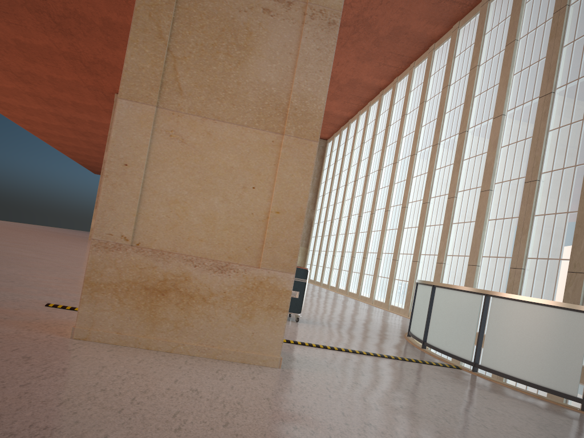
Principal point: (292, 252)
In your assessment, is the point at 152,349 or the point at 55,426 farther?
the point at 152,349

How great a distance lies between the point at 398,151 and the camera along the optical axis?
3610 centimetres

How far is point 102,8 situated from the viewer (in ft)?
120

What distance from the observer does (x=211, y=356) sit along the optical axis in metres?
7.52

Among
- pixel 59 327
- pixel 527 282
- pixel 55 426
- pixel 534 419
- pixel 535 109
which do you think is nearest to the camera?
pixel 55 426

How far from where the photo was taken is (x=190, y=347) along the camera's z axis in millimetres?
7466

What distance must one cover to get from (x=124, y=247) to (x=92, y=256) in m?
0.47

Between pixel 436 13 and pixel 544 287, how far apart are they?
61.5ft

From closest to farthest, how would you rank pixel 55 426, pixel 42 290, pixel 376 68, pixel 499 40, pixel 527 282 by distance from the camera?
pixel 55 426 → pixel 42 290 → pixel 527 282 → pixel 499 40 → pixel 376 68

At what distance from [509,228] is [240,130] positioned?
662 inches

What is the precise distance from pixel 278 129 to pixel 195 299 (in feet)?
9.38

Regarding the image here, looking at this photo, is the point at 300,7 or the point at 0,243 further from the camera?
the point at 0,243

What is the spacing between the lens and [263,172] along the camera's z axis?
25.2 ft

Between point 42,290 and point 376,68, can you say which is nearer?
point 42,290

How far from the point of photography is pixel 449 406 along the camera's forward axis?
7163 mm

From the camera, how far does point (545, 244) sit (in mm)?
18694

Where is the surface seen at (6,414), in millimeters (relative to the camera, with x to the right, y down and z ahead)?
(-2318, 1322, 4099)

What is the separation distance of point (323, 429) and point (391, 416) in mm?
1322

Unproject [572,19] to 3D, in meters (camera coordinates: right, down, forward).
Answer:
(10.84, -8.99, 19.51)

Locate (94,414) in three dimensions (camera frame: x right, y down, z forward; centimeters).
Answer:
(-174, 143, 446)

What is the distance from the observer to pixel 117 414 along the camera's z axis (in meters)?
4.54

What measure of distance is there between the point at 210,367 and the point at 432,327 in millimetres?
7402

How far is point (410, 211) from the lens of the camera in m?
32.1
